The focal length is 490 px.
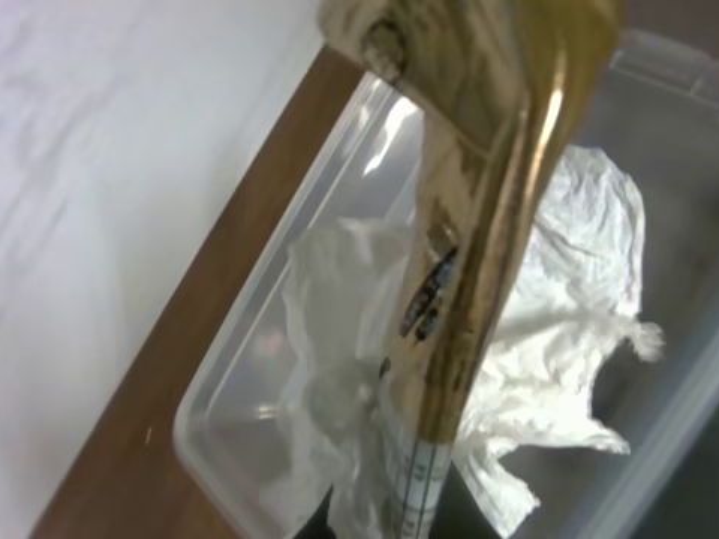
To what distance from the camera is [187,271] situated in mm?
405

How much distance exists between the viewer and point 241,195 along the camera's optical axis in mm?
393

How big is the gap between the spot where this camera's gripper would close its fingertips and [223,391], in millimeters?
192

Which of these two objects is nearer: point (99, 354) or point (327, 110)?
point (327, 110)

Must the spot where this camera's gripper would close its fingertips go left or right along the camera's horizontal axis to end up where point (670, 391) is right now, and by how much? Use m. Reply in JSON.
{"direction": "right", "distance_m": 0.156}

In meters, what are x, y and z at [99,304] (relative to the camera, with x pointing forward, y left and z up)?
(0.371, 0.189, -0.026)

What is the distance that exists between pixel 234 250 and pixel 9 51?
0.181 m

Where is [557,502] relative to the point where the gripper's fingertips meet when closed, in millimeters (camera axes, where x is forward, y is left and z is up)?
(161, -101, -92)

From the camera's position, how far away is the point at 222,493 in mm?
232

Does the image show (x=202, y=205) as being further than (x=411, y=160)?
Yes

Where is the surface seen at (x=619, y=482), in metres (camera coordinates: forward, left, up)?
(0.247, -0.138, -0.114)

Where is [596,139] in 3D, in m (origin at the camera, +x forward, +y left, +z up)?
(0.277, -0.141, 0.077)

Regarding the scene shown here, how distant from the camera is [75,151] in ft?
0.976

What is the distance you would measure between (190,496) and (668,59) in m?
0.433

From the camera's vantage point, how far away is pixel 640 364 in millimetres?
250

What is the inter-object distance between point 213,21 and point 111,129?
0.093 metres

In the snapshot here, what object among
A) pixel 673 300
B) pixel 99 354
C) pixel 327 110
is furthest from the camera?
pixel 99 354

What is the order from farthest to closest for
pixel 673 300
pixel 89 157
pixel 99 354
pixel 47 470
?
pixel 47 470
pixel 99 354
pixel 89 157
pixel 673 300

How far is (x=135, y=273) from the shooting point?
1.240 ft

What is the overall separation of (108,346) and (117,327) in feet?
0.062

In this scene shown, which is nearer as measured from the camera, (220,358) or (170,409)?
(220,358)

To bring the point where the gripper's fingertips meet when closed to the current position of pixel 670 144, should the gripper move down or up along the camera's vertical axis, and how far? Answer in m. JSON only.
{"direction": "up", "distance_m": 0.105}

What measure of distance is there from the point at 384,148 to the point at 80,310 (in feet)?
0.801

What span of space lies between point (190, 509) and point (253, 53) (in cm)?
33.5

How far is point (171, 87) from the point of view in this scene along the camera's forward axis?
1.043 feet

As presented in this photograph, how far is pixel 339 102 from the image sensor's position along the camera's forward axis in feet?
1.200

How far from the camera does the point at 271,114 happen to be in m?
0.388
